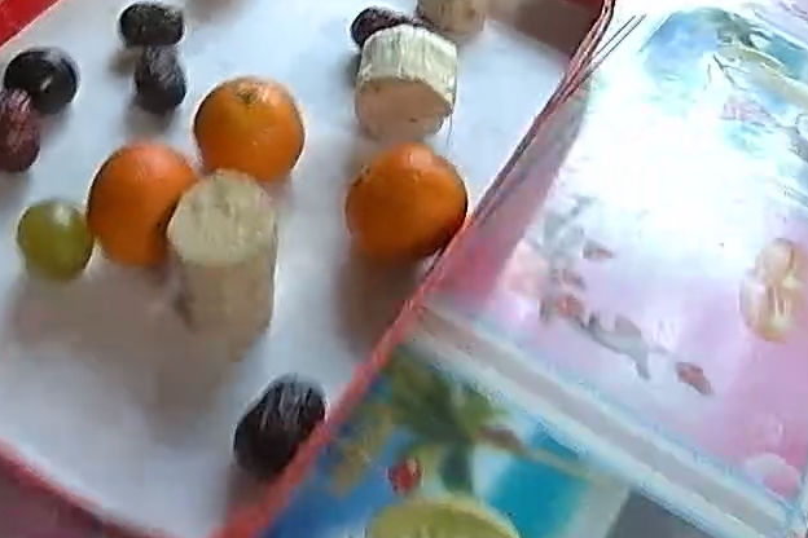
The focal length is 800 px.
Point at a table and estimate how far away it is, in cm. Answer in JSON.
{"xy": [785, 420], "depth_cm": 21.3}
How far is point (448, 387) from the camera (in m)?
0.220
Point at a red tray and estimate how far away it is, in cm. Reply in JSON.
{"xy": [326, 301], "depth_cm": 23.1}
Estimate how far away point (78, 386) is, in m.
0.214
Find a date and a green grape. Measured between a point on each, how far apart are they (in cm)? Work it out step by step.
Date: pixel (280, 427), depth ≈ 19.4 cm
Green grape: pixel (56, 239), depth ≈ 21.8 cm
Difference across the image ≈ 8.4 cm
Depth difference = 21.8 − 19.4 = 2.4 cm
Total distance = √(difference across the image² + depth difference²) = √(8.4² + 2.4²) = 8.7 cm
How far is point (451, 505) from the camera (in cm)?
20.0
